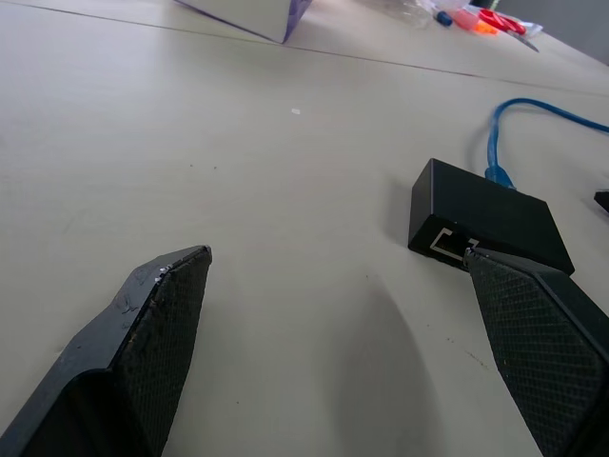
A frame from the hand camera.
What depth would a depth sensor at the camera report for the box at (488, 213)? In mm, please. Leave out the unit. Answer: 146
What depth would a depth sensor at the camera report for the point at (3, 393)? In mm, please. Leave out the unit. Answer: 78
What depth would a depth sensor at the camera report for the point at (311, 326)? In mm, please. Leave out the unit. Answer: 112
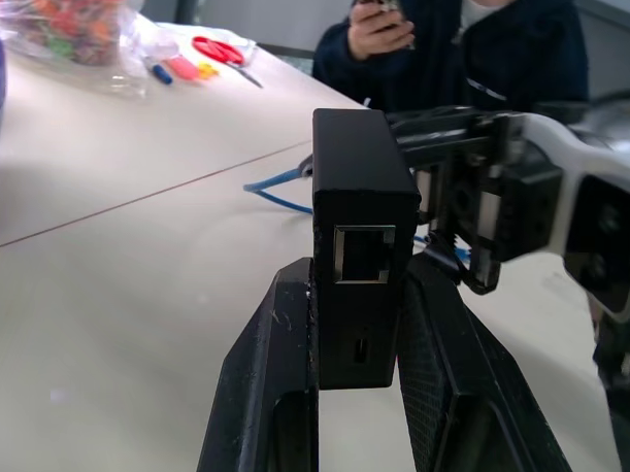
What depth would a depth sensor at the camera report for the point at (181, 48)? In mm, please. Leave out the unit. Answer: 551
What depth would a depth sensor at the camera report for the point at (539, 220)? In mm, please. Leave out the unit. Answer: 142
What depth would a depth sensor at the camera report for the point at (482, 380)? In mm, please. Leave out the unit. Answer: 61
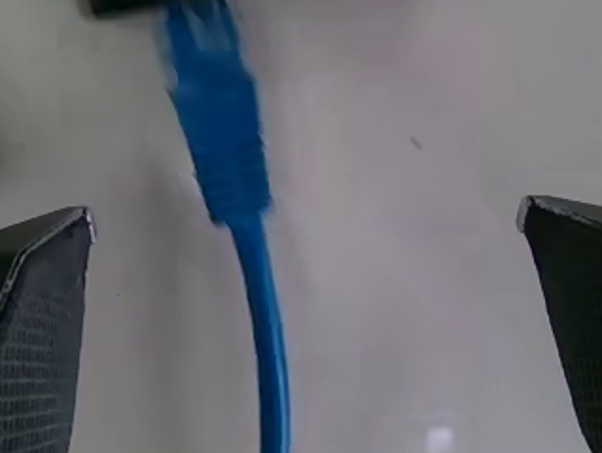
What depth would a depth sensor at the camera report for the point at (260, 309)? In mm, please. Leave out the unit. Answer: 113
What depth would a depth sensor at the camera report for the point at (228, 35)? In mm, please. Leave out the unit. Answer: 98
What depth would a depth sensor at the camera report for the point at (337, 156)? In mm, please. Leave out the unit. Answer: 123
